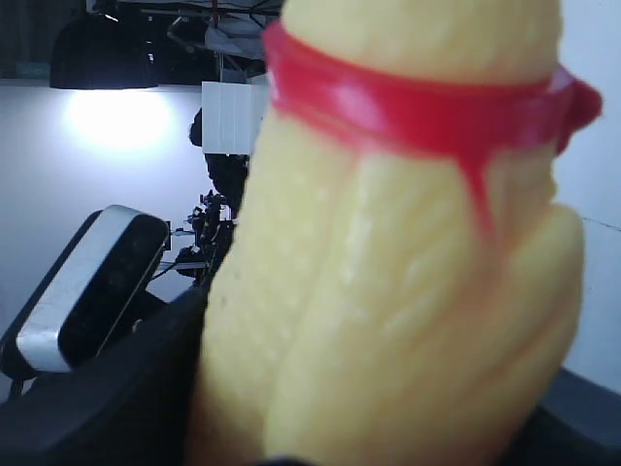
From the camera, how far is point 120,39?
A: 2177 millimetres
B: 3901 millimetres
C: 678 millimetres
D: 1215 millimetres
B

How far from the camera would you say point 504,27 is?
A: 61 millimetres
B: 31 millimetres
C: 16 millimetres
A

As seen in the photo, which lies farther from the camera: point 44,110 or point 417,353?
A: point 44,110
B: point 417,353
A

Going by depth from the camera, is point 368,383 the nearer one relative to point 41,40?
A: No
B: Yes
B

